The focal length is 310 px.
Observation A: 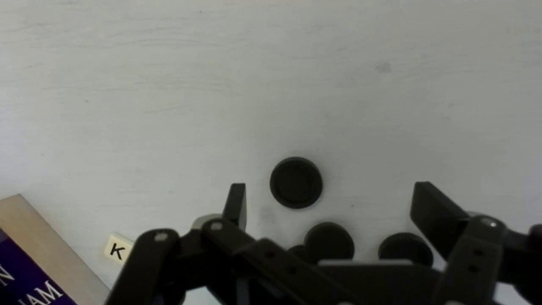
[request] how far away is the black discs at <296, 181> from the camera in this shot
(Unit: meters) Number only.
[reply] 0.184
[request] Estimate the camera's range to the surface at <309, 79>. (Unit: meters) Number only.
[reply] 0.171
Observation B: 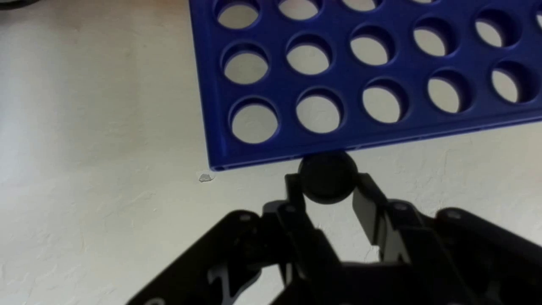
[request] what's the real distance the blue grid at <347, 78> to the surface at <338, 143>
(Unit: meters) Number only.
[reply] 0.035
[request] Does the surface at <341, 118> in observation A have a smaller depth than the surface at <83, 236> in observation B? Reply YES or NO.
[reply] YES
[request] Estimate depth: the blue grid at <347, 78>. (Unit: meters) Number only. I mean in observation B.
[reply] 0.162
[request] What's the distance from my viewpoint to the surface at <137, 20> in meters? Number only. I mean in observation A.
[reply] 0.174
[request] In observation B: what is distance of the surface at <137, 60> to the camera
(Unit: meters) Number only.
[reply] 0.349
